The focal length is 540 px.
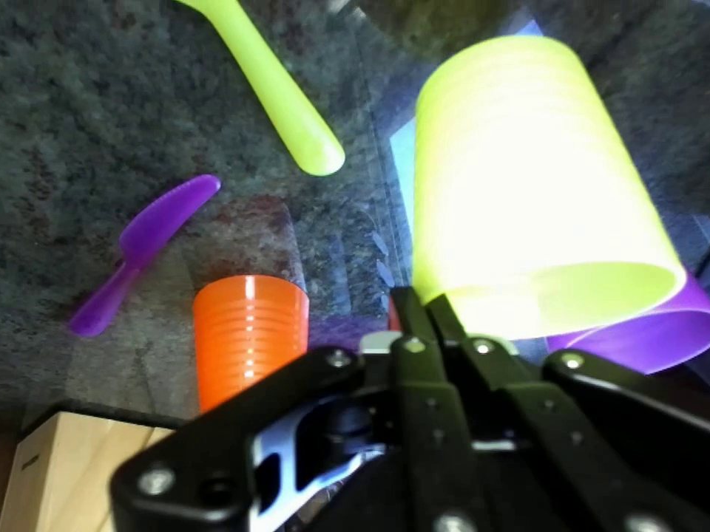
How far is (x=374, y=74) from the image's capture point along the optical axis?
0.222 metres

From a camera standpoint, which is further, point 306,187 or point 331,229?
point 331,229

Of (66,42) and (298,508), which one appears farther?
(66,42)

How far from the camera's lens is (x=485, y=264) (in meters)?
0.141

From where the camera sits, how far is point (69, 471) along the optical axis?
43.5cm

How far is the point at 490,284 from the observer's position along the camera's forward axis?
0.680 ft

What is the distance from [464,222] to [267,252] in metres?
0.179

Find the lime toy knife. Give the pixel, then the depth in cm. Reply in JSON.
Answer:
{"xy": [276, 91], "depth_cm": 21.6}

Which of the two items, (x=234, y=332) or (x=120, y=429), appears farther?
(x=120, y=429)

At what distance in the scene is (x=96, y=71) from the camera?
0.670ft

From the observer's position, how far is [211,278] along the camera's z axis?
1.066ft

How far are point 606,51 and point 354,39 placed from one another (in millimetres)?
104

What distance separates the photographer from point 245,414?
10.0cm

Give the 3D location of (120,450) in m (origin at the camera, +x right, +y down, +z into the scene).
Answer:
(-0.210, 0.165, 0.472)

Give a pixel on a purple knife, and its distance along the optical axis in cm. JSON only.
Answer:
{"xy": [147, 236], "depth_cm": 28.2}

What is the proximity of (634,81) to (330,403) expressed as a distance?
209 millimetres

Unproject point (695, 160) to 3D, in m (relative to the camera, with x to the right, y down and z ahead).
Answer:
(0.173, -0.054, 0.291)

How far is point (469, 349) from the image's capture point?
0.423 feet

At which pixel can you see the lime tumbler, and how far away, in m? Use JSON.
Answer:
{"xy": [527, 170], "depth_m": 0.148}

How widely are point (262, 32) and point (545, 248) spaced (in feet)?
0.436
